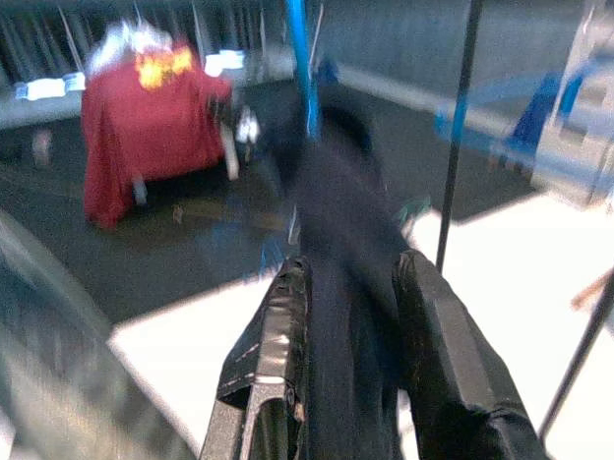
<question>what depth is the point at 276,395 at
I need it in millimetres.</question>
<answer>63</answer>
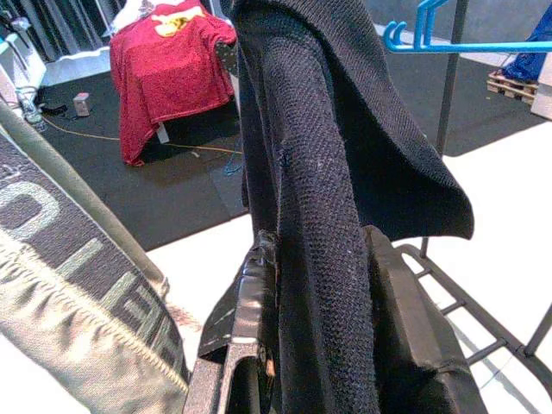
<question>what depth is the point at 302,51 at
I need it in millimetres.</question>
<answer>88</answer>
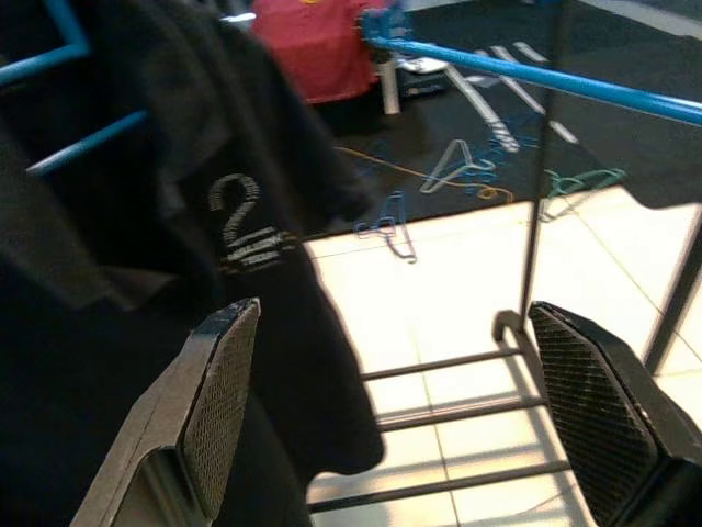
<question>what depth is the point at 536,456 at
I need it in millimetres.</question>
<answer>799</answer>
